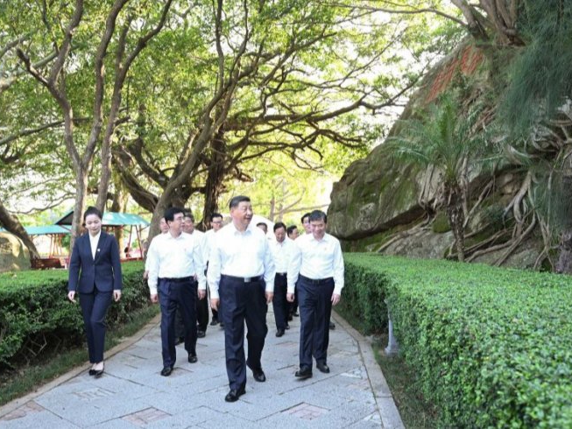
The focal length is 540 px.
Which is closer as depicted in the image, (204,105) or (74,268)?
(74,268)

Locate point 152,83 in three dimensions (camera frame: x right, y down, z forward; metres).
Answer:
(-3.02, -2.97, 12.32)

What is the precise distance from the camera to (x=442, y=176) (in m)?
8.04

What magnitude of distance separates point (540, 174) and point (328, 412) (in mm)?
6382

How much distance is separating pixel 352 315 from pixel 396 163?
6.82 m

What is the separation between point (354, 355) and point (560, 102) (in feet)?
11.9

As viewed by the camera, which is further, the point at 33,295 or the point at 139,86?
the point at 139,86

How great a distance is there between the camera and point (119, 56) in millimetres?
9255

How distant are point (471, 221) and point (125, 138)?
983cm

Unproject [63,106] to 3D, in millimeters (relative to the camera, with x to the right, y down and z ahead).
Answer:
(-3677, -1789, 9011)

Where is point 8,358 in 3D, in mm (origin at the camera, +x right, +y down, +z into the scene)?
(-2550, 1325, 5020)

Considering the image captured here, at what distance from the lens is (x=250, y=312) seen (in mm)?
4521

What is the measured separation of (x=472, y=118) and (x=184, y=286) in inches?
194

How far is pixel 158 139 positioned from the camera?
14710mm

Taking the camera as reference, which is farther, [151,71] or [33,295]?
[151,71]

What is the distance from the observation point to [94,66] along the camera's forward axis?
33.9 feet

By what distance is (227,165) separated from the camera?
18730mm

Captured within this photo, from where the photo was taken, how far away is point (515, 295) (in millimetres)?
3368

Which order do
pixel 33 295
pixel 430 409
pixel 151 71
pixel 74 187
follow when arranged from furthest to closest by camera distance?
pixel 74 187 > pixel 151 71 > pixel 33 295 > pixel 430 409

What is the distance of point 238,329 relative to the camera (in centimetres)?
442

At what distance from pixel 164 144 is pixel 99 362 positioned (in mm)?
11276

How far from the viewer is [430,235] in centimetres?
1092

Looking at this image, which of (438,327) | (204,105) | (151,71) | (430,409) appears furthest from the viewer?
(204,105)
